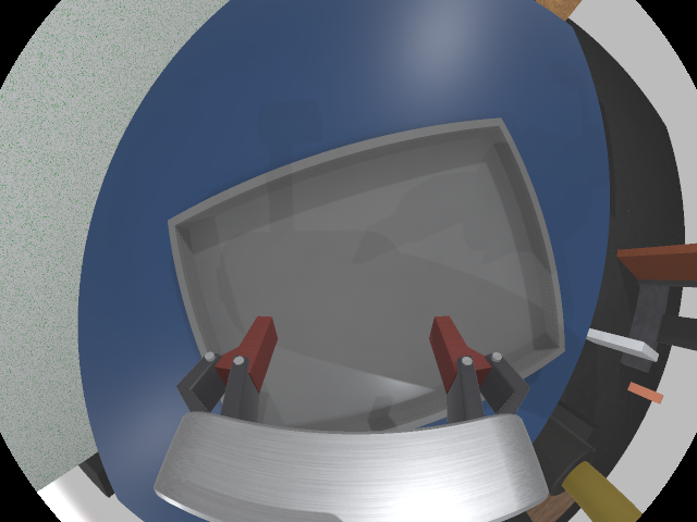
Work out how far point (198, 307) is from the tray at (375, 273).
[A] 44.6 cm
[B] 13.1 cm
[C] 7.1 cm
[D] 24.2 cm
Answer: B
How far away from the viewer does the tray at (375, 273) sit?
[A] 31.0 cm
[B] 16.0 cm
[C] 60.0 cm
Answer: B
Estimate depth: point (506, 77).
[A] 4.1 cm
[B] 8.2 cm
[C] 16.3 cm
Answer: C
Where along the depth axis is point (550, 76), counting from the camera?
[A] 16.1 cm
[B] 24.5 cm
Answer: A
Between point (159, 411) and point (333, 160), what's the distance?
[A] 102.2 cm
[B] 16.1 cm
[C] 55.2 cm
[D] 29.8 cm
Answer: D
distance camera point (198, 307)
[A] 15.3 cm
[B] 52.2 cm
[C] 28.3 cm
[D] 8.3 cm
Answer: A
Where along the depth axis is point (476, 34), counting from the camera?
[A] 16.6 cm
[B] 24.6 cm
Answer: A
